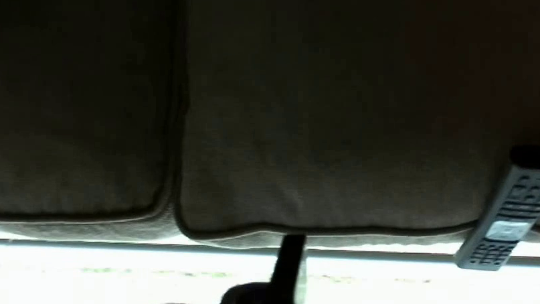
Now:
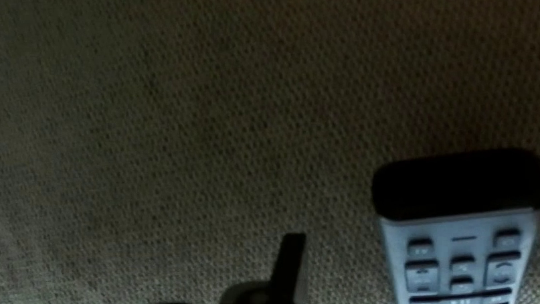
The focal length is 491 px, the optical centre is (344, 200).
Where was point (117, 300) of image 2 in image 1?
[343, 183]
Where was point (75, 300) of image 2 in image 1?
[316, 180]
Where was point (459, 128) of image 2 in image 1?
[537, 134]
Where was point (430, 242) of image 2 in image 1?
[528, 178]
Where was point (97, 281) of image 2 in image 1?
[336, 171]
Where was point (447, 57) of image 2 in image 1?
[539, 102]
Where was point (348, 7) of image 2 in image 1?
[500, 68]
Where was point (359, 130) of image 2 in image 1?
[493, 125]
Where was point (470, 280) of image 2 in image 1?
[533, 197]
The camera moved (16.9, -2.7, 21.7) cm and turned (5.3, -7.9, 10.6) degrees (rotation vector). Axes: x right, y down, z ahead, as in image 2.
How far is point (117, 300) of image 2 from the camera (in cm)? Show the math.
Same point in image 1: (343, 183)
Lens distortion: small
Without the rotation = (343, 183) rotated by (-5.3, 7.9, -10.6) degrees = (412, 222)
Disparity in x = 412 − 117 = 295 px
Pixels from centre = 412 − 344 = 68 px
Depth = (focal length × move right − pixels from centre × move ahead) / disparity = (491 × 16.9 − 68 × 21.7) / 295 = (8297.9 − 1475.6) / 295 = 6822.3 / 295 = 23.1 cm
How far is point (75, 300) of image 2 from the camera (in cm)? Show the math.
Same point in image 1: (316, 180)
Lens distortion: small
Without the rotation = (316, 180) rotated by (-5.3, 7.9, -10.6) degrees = (384, 225)
Disparity in x = 384 − 75 = 309 px
Pixels from centre = 384 − 344 = 40 px
Depth = (focal length × move right − pixels from centre × move ahead) / disparity = (491 × 16.9 − 40 × 21.7) / 309 = (8297.9 − 868) / 309 = 7429.9 / 309 = 24.0 cm
